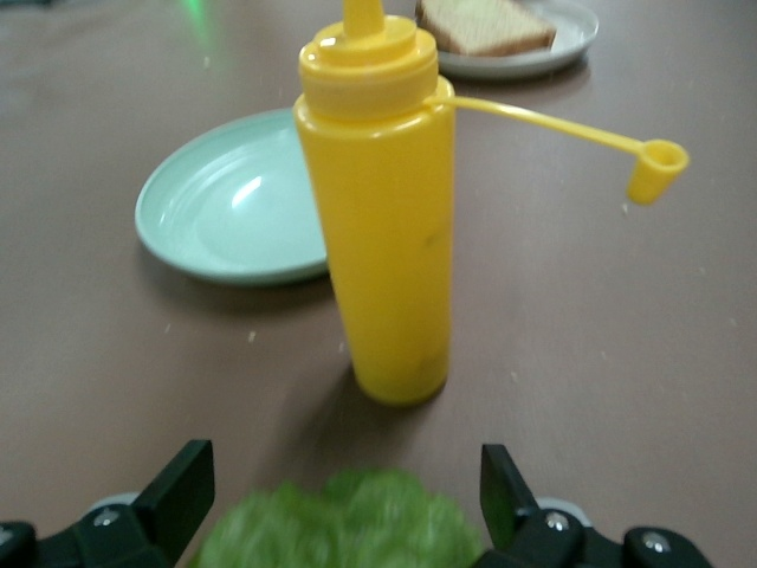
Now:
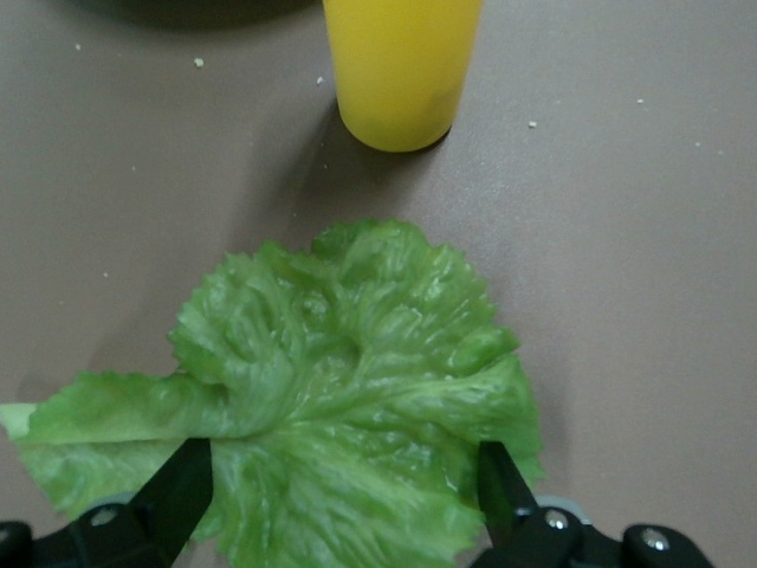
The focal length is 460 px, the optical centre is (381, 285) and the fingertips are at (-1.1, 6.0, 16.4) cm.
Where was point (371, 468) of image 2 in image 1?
out of view
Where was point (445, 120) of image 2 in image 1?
[437, 376]
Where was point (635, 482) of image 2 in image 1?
out of view
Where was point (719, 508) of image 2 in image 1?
out of view
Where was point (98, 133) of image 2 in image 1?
[166, 390]
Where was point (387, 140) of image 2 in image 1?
[391, 394]
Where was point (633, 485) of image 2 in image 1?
out of view
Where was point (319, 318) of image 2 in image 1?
[322, 558]
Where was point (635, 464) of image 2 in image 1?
out of view
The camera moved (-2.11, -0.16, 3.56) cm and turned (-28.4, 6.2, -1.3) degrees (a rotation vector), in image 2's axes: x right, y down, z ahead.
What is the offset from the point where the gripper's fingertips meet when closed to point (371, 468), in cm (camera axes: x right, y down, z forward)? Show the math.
Same point in image 1: out of view, so can't triangulate
Depth by eye ≈ 13.0 cm
Right of the camera = (x - centre x) * depth / focal length = (371 - 381) * 13.0 / 460 = -0.3 cm
Down from the camera = (y - centre y) * depth / focal length = (468 - 285) * 13.0 / 460 = 5.2 cm
Offset = (right, down, depth) - fingertips = (-0.3, 5.2, 13.0) - (-1.1, 6.0, 16.4) = (0.8, -0.8, -3.4) cm
Is that point where the fingertips would close? maybe
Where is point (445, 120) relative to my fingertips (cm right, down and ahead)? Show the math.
Same point in image 1: (437, 376)
Lens distortion: small
Without the rotation = (437, 376) rotated by (28.4, -6.2, 1.3) degrees = (387, 143)
Disparity in x = 387 - 445 = -58 px
Pixels from centre = 387 - 381 = 6 px
Depth = (focal length * move right - pixels from centre * move ahead) / disparity = (460 * (-2.11) - 6 * 3.56) / (-58) = (-970.6 - 21.36) / (-58) = -991.96 / (-58) = 17.1 cm
Right of the camera = (x - centre x) * depth / focal length = (445 - 381) * 17.1 / 460 = 2.4 cm
Down from the camera = (y - centre y) * depth / focal length = (120 - 285) * 17.1 / 460 = -6.1 cm
Offset = (right, down, depth) - fingertips = (2.4, -6.1, 17.1) - (-1.1, 6.0, 16.4) = (3.5, -12.1, 0.7) cm
Is that point where the fingertips would close? no
